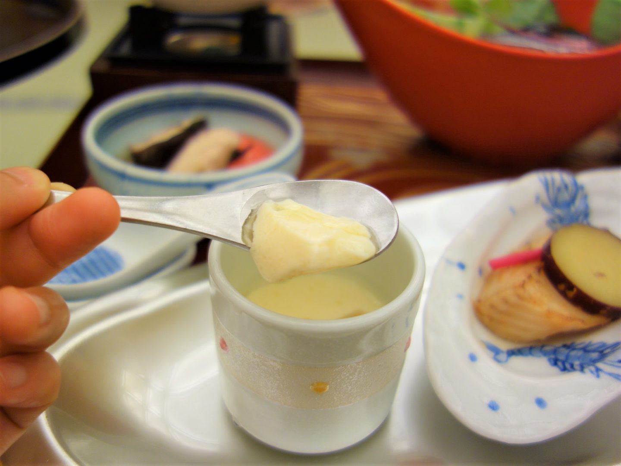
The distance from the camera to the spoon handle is 8.2 inches.
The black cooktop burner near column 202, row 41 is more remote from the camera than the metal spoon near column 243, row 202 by 8.9 inches.
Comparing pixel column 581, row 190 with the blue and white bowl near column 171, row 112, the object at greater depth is the blue and white bowl near column 171, row 112.
